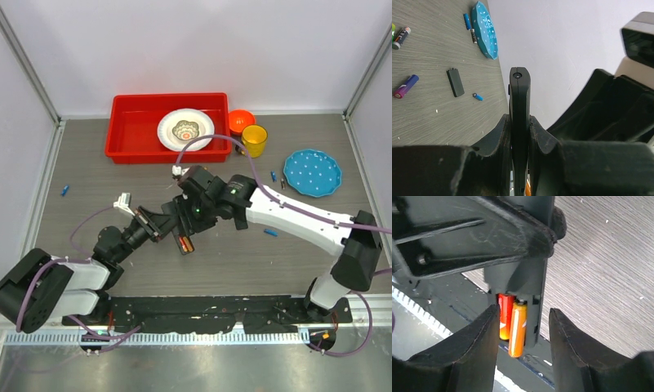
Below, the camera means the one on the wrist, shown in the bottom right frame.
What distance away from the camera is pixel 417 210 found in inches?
5.00

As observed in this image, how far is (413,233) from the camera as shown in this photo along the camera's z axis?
12.8 centimetres

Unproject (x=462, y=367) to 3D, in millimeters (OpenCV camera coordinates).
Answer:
(-16, 19, 66)

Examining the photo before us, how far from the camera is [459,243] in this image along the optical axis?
0.132m

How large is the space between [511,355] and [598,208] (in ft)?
0.573

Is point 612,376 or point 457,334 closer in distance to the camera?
point 612,376

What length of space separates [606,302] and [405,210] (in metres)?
0.238

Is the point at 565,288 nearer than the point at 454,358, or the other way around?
the point at 454,358

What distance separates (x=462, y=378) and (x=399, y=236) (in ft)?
0.303

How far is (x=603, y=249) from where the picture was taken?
10.64 inches

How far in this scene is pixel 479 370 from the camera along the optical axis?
0.091 metres

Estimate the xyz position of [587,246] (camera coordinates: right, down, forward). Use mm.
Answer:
(72, -54, 275)

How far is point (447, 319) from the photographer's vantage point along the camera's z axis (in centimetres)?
39.9

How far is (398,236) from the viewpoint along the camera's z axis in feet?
0.415

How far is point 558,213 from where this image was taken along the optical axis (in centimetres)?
12.8

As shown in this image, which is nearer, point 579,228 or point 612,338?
point 579,228

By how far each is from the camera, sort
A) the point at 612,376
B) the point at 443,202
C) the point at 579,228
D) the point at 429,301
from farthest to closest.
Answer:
the point at 429,301 > the point at 579,228 > the point at 443,202 > the point at 612,376

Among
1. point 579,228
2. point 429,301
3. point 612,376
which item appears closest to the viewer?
point 612,376

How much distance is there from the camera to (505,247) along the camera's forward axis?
0.126 meters

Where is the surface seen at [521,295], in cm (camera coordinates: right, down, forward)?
(-0.1, 0.1, 15.6)

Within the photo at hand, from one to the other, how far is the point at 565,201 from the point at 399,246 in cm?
18.9

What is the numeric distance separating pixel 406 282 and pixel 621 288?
1.033 ft

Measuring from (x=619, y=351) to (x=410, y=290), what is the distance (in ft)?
1.064
